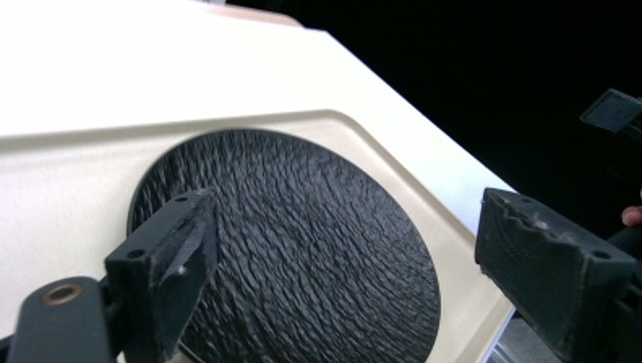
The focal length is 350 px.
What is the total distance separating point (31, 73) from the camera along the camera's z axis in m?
0.251

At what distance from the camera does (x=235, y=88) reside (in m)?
0.357

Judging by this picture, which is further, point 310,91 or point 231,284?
point 310,91

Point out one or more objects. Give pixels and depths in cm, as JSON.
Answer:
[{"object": "plate", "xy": [302, 239], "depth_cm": 23.5}, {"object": "tray", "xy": [65, 183], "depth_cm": 20.1}]

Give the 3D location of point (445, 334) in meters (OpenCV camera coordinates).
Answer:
(0.085, 0.105, 0.240)

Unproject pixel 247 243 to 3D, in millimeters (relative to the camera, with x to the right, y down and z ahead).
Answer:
(-44, 38, 211)

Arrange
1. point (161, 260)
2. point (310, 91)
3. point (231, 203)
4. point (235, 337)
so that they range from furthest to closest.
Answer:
point (310, 91), point (231, 203), point (235, 337), point (161, 260)

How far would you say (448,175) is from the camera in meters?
0.430

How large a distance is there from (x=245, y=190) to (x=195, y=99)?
4.88 inches

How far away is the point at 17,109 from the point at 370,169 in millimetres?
278

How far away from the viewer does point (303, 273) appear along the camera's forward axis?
0.705 feet

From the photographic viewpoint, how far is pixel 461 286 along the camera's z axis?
28.4cm

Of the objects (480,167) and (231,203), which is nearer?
(231,203)

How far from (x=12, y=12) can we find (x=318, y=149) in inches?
11.07

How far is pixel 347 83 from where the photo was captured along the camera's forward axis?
0.500m

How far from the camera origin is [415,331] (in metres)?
0.212

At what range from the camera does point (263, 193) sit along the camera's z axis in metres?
0.247
